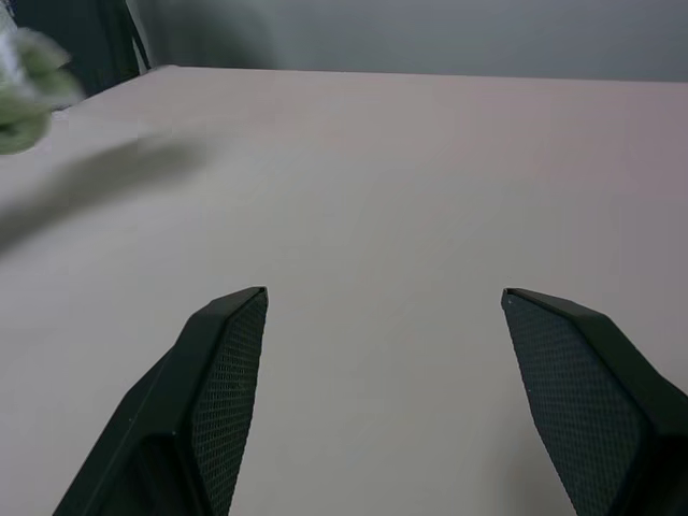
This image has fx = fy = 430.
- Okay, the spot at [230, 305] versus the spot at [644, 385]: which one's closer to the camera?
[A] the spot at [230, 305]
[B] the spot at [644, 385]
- B
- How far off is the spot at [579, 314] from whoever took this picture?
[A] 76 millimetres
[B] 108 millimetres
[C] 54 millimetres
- A
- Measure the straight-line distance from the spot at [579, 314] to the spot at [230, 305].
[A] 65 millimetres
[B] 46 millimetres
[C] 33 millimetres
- A
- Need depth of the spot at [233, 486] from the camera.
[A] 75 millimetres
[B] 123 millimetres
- A
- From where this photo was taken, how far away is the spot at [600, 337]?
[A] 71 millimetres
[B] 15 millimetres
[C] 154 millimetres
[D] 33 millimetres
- A
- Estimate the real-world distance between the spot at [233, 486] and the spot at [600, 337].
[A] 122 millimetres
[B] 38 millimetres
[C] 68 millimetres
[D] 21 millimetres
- C
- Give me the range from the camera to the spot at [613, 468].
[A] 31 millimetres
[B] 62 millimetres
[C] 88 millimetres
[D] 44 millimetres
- B
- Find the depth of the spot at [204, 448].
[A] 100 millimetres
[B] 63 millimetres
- B
